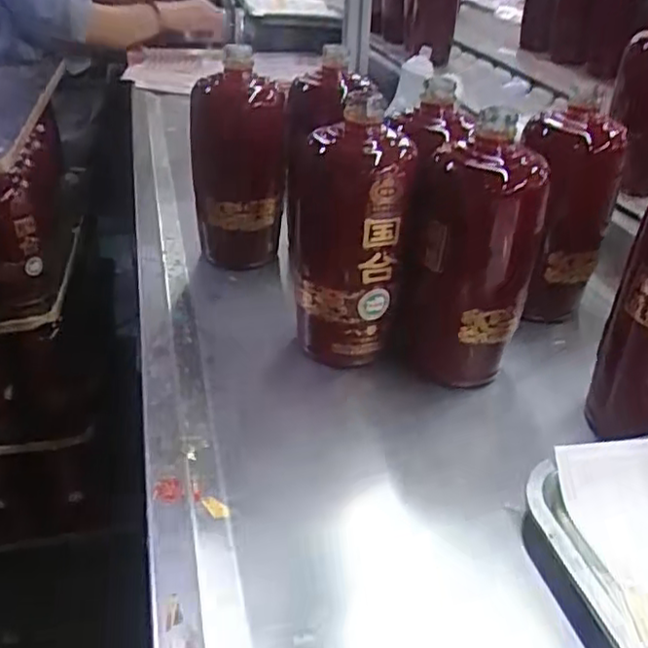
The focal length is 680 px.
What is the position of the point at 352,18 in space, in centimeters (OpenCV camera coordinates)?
(5.5, -58.1, 129.7)

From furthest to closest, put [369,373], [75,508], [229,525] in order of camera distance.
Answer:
[75,508]
[369,373]
[229,525]

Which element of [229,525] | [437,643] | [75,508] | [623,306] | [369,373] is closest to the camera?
[437,643]

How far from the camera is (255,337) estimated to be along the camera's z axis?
1.751 feet

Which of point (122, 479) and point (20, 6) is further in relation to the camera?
point (20, 6)

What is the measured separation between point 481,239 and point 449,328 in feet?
0.235

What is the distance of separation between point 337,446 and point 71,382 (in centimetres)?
72.0

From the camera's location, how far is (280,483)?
41.7 cm

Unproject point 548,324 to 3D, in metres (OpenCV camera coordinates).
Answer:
(0.198, 0.000, 0.603)

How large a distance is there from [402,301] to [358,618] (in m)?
0.228

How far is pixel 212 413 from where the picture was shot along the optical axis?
46.5cm

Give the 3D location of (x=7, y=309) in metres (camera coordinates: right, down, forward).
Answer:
(-0.419, -0.019, 0.904)

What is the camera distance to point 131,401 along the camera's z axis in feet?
3.494

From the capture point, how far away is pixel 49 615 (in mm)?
1131

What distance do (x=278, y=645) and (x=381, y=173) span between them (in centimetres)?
28.8

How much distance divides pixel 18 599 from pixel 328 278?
0.927m

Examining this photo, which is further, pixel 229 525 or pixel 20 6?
pixel 20 6

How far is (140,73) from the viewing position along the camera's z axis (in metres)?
1.265

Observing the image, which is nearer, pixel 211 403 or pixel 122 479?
pixel 211 403

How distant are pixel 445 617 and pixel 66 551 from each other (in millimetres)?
965

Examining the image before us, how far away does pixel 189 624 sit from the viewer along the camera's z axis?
0.328m

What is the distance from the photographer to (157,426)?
443mm

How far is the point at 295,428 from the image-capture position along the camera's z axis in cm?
45.9
